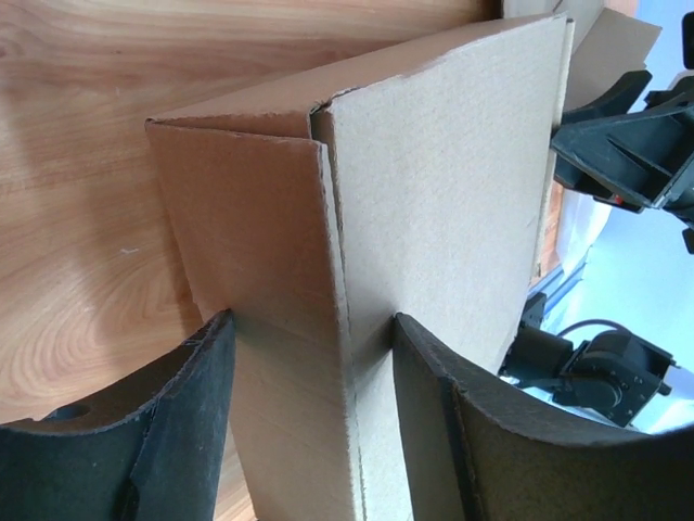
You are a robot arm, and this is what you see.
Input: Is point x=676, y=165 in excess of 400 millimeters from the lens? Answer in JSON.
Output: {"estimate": false}
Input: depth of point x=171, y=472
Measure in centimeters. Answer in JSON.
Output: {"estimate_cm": 8}
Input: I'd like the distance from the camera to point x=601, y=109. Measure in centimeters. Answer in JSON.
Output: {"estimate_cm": 36}
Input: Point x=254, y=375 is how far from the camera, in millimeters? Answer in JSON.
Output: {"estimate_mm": 159}
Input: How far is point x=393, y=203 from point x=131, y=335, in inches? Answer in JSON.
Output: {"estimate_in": 5}
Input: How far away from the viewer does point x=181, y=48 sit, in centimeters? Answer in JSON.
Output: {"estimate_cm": 17}
